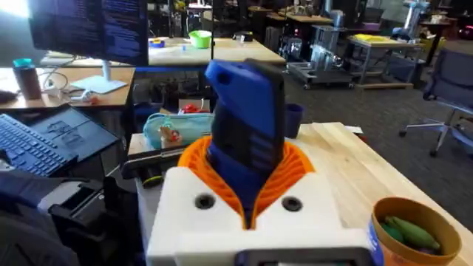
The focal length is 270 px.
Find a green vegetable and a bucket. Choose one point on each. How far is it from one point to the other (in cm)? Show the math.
Green vegetable: pixel (416, 236), depth ≈ 49.6 cm
Bucket: pixel (393, 254), depth ≈ 46.2 cm
Offset across the image ≈ 6.4 cm
Depth offset = 49.6 - 46.2 = 3.4 cm
Distance = √(offset across the image² + depth offset²) = √(6.4² + 3.4²) = 7.2 cm
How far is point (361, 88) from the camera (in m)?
4.410
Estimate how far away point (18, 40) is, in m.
1.982
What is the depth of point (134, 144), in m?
0.835
